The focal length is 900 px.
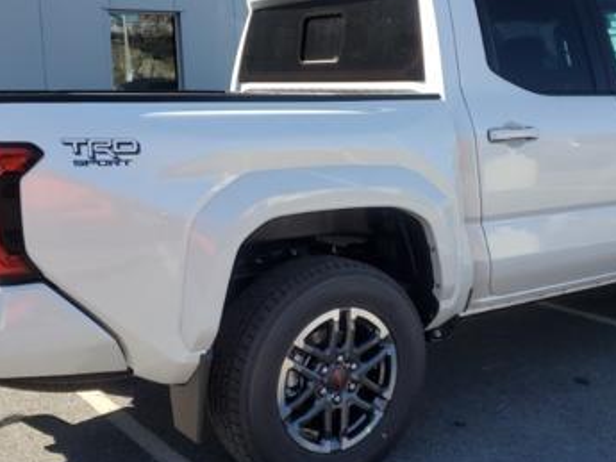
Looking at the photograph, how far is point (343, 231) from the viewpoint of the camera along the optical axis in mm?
3672

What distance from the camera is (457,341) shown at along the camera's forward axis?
5330 mm

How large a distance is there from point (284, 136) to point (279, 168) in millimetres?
116

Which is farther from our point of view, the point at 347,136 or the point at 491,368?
the point at 491,368

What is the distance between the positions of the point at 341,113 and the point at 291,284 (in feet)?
2.21

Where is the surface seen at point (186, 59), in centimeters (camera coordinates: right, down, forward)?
(-212, -301, 1591)

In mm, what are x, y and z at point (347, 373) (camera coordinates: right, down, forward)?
(153, 551, 3465)

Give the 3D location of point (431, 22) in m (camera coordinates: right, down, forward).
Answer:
(0.53, -0.91, 3.86)

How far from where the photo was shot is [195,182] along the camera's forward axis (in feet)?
9.84

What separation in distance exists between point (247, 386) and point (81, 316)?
0.65m

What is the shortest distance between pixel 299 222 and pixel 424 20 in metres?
1.12

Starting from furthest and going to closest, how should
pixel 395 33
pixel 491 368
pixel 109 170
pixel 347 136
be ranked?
pixel 491 368 → pixel 395 33 → pixel 347 136 → pixel 109 170

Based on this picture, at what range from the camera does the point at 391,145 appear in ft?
11.5

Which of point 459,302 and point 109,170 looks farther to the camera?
point 459,302

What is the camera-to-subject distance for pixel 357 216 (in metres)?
3.68

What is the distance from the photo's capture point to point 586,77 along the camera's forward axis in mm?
4286

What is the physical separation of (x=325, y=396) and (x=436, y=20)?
5.48 feet

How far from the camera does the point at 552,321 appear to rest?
565cm

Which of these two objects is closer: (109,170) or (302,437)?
(109,170)

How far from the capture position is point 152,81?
15.9 metres

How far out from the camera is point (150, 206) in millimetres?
2901

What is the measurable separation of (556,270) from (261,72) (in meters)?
2.01

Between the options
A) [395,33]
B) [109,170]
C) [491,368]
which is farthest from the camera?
[491,368]
